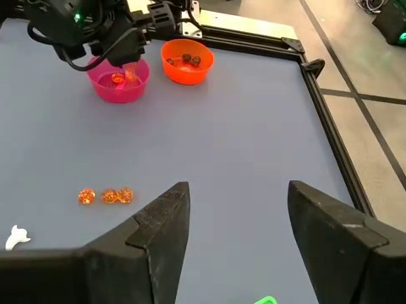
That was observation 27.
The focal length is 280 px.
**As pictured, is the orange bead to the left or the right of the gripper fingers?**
Left.

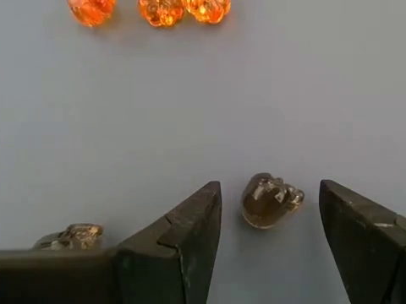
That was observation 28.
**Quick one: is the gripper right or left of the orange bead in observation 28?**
Right.

